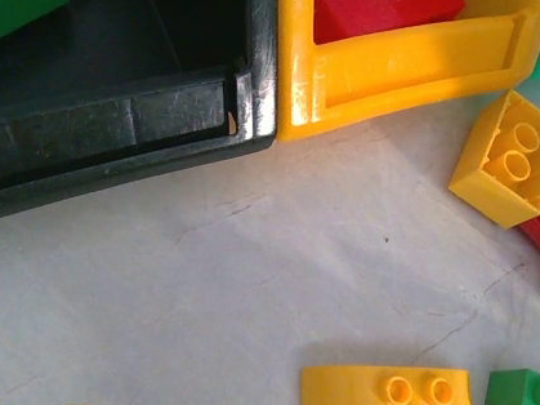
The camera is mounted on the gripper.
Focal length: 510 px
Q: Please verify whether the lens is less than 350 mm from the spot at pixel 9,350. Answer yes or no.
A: yes
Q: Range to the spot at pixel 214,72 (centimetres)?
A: That's 14.9 cm.
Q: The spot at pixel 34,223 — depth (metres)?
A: I'd estimate 0.162 m.
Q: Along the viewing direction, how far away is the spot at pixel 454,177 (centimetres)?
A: Maybe 21.6 cm.
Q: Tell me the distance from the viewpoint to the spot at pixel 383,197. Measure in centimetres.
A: Around 20.9 cm.
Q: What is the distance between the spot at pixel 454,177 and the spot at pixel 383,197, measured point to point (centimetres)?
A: They're about 3.3 cm apart.
